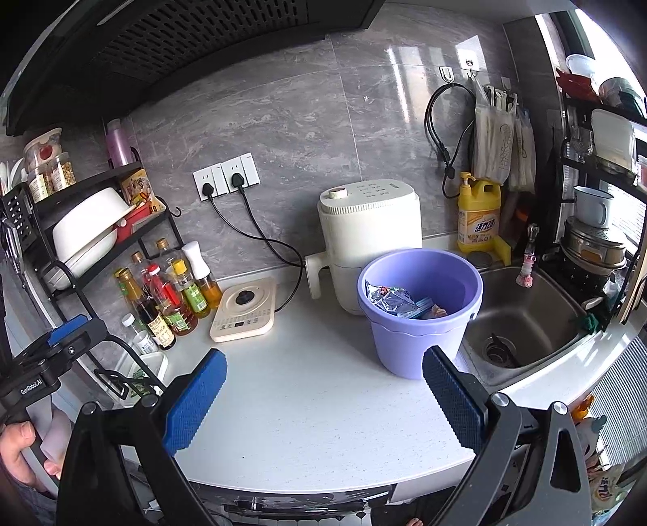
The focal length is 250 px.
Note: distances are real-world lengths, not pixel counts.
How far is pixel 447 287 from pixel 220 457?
49.6 cm

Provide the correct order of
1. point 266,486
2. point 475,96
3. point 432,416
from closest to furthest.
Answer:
1. point 266,486
2. point 432,416
3. point 475,96

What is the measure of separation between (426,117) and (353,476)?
76.2cm

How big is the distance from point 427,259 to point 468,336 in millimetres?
343

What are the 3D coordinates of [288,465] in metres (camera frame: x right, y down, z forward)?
(-0.053, 0.282, 0.292)

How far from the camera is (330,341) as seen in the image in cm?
50.3

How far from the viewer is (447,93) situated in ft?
1.512

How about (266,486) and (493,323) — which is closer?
(266,486)

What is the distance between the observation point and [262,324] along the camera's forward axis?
549 mm

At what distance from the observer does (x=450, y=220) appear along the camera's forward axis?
66.1 cm

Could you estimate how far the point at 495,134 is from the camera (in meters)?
0.447

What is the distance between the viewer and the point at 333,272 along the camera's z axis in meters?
0.521

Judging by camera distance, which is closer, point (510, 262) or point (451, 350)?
point (451, 350)

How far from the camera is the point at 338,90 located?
47.3 cm

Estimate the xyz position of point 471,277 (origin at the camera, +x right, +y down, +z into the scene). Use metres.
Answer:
(0.231, 0.000, 0.339)

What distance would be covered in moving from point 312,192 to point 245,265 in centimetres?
29.1

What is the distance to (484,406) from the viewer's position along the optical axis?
60mm
